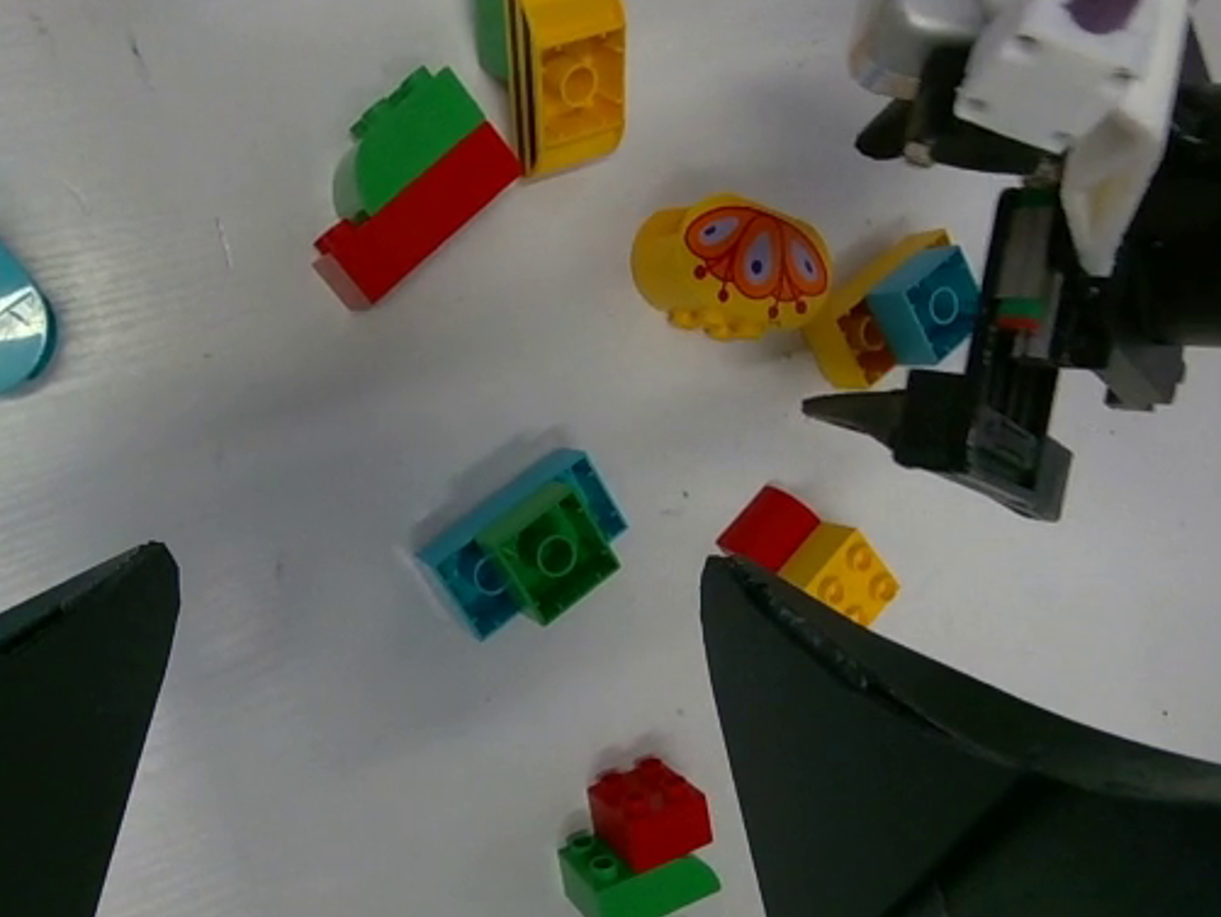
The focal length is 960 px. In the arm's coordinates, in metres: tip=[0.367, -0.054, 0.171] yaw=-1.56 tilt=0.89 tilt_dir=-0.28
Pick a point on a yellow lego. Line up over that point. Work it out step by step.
Yellow lego: pixel (565, 6)
Spot straight below the gripper: (287, 488)
Gap right in the image ≈ 0.074 m
Gap up in the image ≈ 0.144 m
Image right, in the arm's axes = (cos(yaw), sin(yaw)) = (cos(-1.56), sin(-1.56)) = (0.011, -1.000)
Image up, in the arm's axes = (-sin(yaw), cos(yaw)) = (1.000, 0.011)
Move = gap right × image right + gap up × image up = 0.074 × (0.011, -1.000) + 0.144 × (1.000, 0.011) = (0.145, -0.072) m
New position = tip + move = (0.367, -0.054) + (0.145, -0.072) = (0.512, -0.126) m
Distance to move = √(0.145² + (-0.072)²) = 0.162 m
Lined up before moving (within 0.02 m)? 0.162 ≥ 0.02, so no
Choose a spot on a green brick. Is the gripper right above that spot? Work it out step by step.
Green brick: pixel (550, 548)
Spot straight below the gripper: (287, 488)
Gap right in the image ≈ 0.078 m
Gap up in the image ≈ -0.018 m
Image right, in the arm's axes = (cos(yaw), sin(yaw)) = (cos(-1.56), sin(-1.56)) = (0.011, -1.000)
Image up, in the arm's axes = (-sin(yaw), cos(yaw)) = (1.000, 0.011)
Move = gap right × image right + gap up × image up = 0.078 × (0.011, -1.000) + (-0.018) × (1.000, 0.011) = (-0.017, -0.078) m
New position = tip + move = (0.367, -0.054) + (-0.017, -0.078) = (0.350, -0.132) m
Distance to move = √((-0.017)² + (-0.078)²) = 0.080 m
Lined up (within 0.02 m)? 0.080 ≥ 0.02, so no
